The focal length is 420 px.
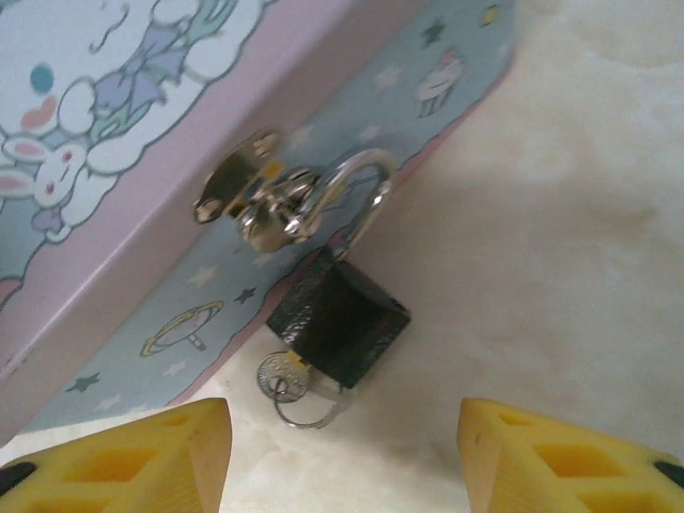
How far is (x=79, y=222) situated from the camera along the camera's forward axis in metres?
0.073

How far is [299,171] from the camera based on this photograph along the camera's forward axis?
8.9 cm

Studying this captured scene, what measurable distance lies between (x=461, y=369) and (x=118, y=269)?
91mm

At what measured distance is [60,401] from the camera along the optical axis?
0.287 ft

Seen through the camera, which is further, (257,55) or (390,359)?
(390,359)

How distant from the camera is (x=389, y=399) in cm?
12.4

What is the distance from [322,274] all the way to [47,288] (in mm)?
61

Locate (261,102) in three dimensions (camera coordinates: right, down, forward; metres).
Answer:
(-0.013, -0.025, 0.067)

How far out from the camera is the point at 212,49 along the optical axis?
2.75 inches

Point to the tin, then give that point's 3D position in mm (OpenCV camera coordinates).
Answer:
[118,96], at (-40, -30, 75)

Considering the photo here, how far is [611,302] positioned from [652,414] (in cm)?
2.8

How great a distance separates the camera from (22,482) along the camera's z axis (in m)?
0.060

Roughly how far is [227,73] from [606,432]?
120 millimetres

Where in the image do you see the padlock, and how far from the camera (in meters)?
(340, 320), 0.111 meters

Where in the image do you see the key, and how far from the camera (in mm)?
(280, 375), 135 mm

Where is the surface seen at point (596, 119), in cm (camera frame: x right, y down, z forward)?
(7.4, -4.1, 12.1)

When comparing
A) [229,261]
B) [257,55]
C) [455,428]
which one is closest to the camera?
[257,55]

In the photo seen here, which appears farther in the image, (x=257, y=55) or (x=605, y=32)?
(x=605, y=32)

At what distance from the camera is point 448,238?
0.127 m

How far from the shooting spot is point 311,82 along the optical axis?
72mm
